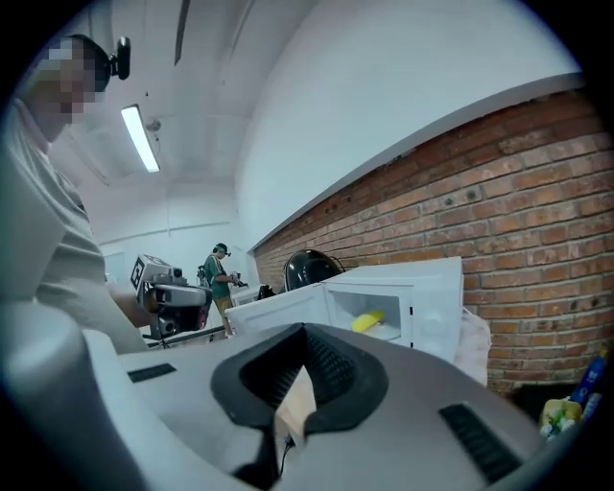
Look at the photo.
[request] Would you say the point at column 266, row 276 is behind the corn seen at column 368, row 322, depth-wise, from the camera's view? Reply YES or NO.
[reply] YES
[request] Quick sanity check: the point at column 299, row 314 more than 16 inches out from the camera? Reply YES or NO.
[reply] YES
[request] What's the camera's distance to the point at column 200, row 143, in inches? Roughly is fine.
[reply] Around 62 inches.
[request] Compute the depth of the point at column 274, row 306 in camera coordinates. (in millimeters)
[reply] 461 millimeters, roughly.
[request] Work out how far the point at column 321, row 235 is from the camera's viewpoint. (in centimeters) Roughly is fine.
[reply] The depth is 97 centimeters.
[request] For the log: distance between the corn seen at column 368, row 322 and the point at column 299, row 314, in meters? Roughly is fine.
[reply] Roughly 0.26 meters in a straight line.
